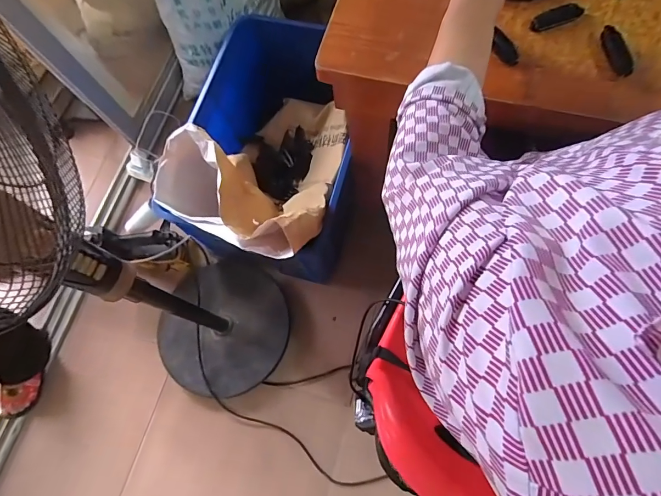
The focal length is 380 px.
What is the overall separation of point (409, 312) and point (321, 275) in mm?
779

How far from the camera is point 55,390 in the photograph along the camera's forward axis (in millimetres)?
1022

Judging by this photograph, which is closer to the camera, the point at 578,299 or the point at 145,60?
the point at 578,299

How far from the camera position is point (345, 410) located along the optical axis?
96.0 cm

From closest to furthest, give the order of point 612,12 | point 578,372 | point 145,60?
point 578,372, point 612,12, point 145,60

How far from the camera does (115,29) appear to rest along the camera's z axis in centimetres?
125.8

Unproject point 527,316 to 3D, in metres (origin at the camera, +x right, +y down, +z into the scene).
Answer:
(0.074, 0.026, 0.141)

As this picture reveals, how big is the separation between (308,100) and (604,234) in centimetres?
103.4

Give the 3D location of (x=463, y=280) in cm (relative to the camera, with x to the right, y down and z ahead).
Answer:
(7.2, 1.7, 20.3)

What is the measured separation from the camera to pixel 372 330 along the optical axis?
25.64 inches

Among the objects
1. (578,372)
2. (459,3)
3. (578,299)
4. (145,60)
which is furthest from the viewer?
(145,60)

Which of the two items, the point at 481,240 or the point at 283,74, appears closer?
the point at 481,240

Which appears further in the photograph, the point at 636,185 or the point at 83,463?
the point at 83,463

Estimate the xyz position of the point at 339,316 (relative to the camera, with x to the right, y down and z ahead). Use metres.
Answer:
(0.023, 0.186, 1.020)

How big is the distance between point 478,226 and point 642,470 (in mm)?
144

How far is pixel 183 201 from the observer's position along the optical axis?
86.1 cm

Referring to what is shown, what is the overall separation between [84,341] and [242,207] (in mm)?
656

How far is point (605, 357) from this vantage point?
0.137m

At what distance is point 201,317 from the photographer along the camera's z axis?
888 millimetres

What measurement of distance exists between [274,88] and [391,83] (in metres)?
0.628

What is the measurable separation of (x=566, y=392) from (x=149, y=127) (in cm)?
126.5

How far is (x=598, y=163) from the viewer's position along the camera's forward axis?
248 mm

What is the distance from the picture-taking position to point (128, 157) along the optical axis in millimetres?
1151
